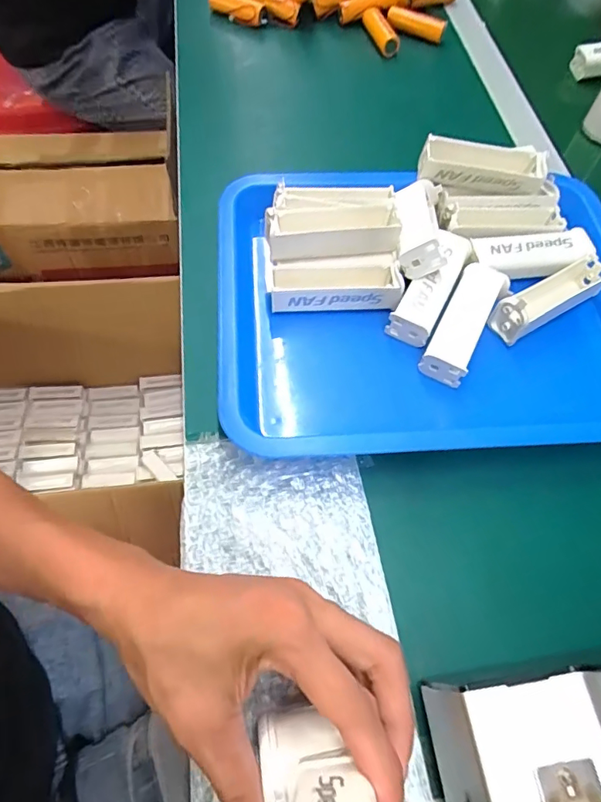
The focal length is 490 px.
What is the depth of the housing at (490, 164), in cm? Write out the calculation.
Edges: (417, 162), (547, 177)
Real size ≈ 11.1 cm
Size in the image = √((547 - 417)² + (177 - 162)²) = 131 px
Depth = focal length × real size / size in the image = 490 × 11.1 / 131 = 41.5 cm
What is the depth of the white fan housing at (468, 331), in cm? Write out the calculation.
Edges: (492, 268), (437, 381)
Real size ≈ 9.7 cm
Size in the image = √((492 - 437)² + (381 - 268)²) = 126 px
Depth = focal length × real size / size in the image = 490 × 9.7 / 126 = 37.7 cm
